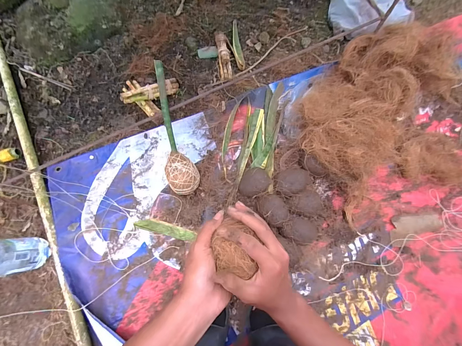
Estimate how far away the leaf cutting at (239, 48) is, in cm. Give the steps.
Opposite edges: (232, 21), (242, 70)
Real size ≈ 14.2 cm
Apparent size = √((242 - 232)² + (70 - 21)²) = 50 px
Focal length ≈ 240 px
Depth = focal length · real size / apparent size = 240 · 14.2 / 50 = 68.2 cm
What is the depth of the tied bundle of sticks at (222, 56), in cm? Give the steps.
Opposite edges: (220, 31), (226, 80)
Real size ≈ 13.6 cm
Apparent size = √((226 - 220)² + (80 - 31)²) = 49 px
Depth = focal length · real size / apparent size = 240 · 13.6 / 49 = 66.6 cm
